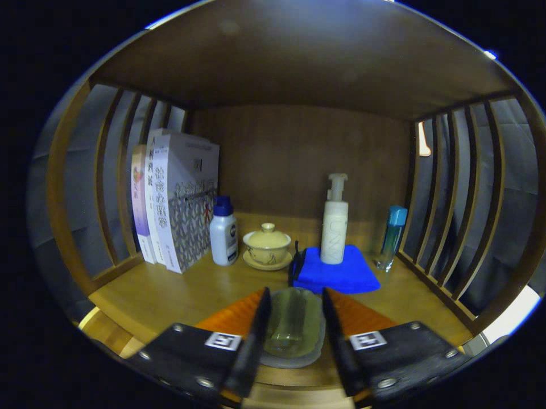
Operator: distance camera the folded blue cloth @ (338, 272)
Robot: Depth: 0.267 metres.
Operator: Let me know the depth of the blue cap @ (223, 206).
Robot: 0.295 metres.
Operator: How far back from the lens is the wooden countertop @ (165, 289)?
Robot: About 0.217 metres.
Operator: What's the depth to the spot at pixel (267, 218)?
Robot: Looks like 0.406 metres.
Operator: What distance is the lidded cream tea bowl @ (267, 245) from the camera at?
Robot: The lidded cream tea bowl @ (267, 245) sits about 0.286 metres away.
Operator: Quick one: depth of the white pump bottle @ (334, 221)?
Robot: It's 0.301 metres away.
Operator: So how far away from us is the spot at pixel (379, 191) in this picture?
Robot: About 0.358 metres from the camera.
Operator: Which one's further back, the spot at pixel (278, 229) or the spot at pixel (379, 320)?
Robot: The spot at pixel (278, 229) sits farther back.
